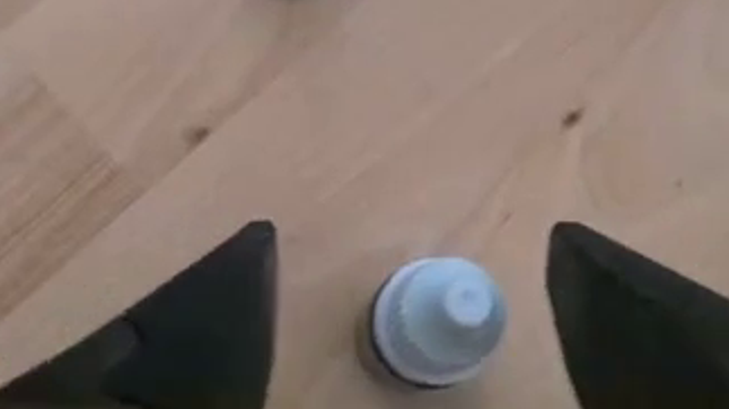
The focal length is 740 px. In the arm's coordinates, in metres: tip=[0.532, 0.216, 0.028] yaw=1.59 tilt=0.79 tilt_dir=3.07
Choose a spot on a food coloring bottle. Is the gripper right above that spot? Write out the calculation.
Food coloring bottle: pixel (434, 324)
Where the gripper would land: (405, 271)
Offset right in the image ~ 0.002 m
Offset up in the image ~ -0.010 m
Image right, in the arm's axes = (cos(yaw), sin(yaw)) = (cos(1.59), sin(1.59)) = (-0.019, 1.000)
Image up, in the arm's axes = (-sin(yaw), cos(yaw)) = (-1.000, -0.019)
Move = offset right * image right + offset up * image up = 0.002 * (-0.019, 1.000) + (-0.010) * (-1.000, -0.019) = (0.010, 0.002) m
Goal = tip + move = (0.532, 0.216) + (0.010, 0.002) = (0.542, 0.218) m
Distance to move = sqrt(0.010**2 + 0.002**2) = 0.010 m
Lined up (within 0.02 m)? 0.010 < 0.02, so yes
